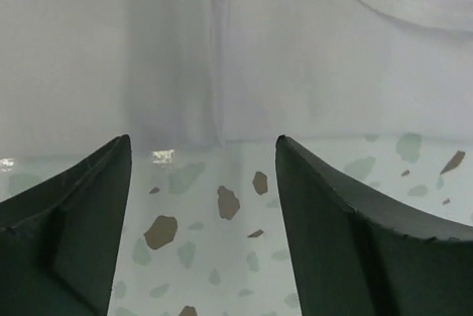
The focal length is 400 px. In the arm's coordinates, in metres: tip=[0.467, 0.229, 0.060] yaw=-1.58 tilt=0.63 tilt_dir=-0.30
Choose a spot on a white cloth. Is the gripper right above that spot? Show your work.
White cloth: pixel (43, 29)
Spot straight below the gripper: (183, 111)
Offset right in the picture ≈ -0.059 m
Offset up in the picture ≈ 0.040 m
Picture right, in the arm's axes = (cos(yaw), sin(yaw)) = (cos(-1.58), sin(-1.58)) = (-0.009, -1.000)
Picture up, in the arm's axes = (-sin(yaw), cos(yaw)) = (1.000, -0.009)
Move = offset right × picture right + offset up × picture up = -0.059 × (-0.009, -1.000) + 0.040 × (1.000, -0.009) = (0.041, 0.059) m
New position = tip + move = (0.467, 0.229) + (0.041, 0.059) = (0.508, 0.288) m
Distance to move = √(0.041² + 0.059²) = 0.072 m
Lined up (within 0.02 m)? 0.072 ≥ 0.02, so no
